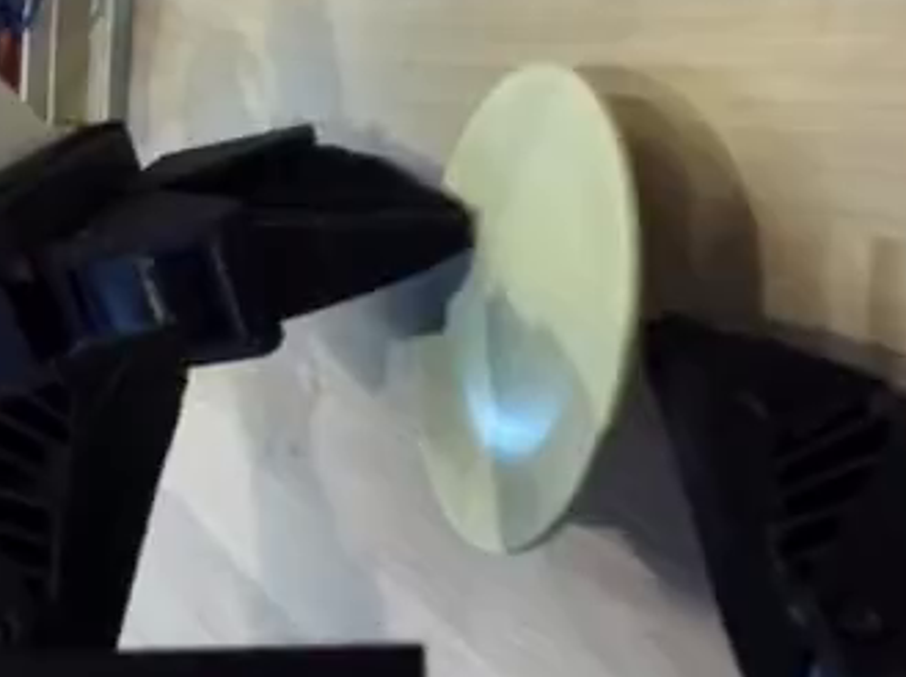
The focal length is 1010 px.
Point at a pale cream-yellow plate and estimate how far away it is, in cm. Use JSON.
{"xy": [527, 353], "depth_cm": 22.5}
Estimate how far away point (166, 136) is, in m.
0.471
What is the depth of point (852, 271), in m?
0.188
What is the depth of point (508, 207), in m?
0.246
